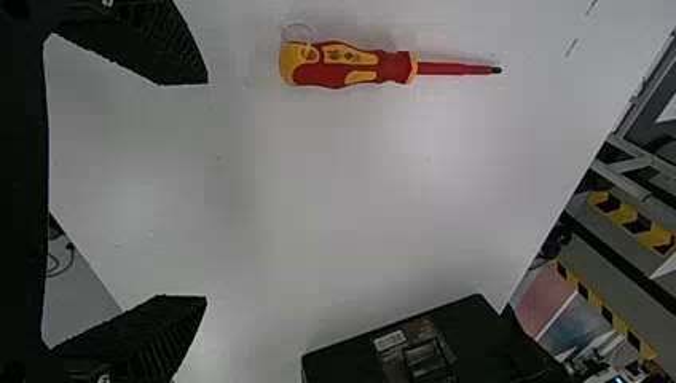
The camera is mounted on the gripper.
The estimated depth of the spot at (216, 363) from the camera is 0.446 m.
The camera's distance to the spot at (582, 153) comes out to 0.452 m.
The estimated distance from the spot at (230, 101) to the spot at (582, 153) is 0.451 m.
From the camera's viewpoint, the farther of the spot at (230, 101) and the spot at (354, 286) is the spot at (354, 286).
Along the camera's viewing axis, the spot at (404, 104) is 0.298 m out.
